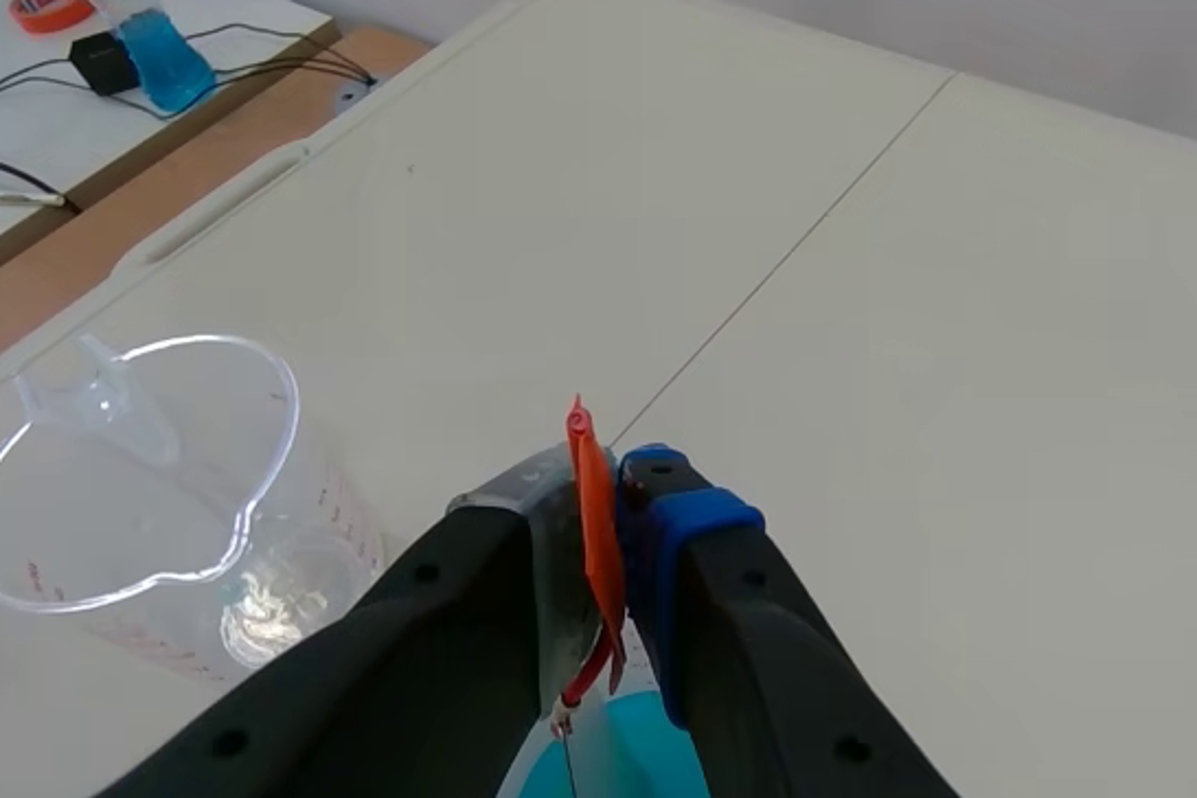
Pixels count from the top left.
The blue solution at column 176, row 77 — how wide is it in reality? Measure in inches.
Approximately 2.2 inches

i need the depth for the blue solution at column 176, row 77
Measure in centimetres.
Approximately 85.5 centimetres

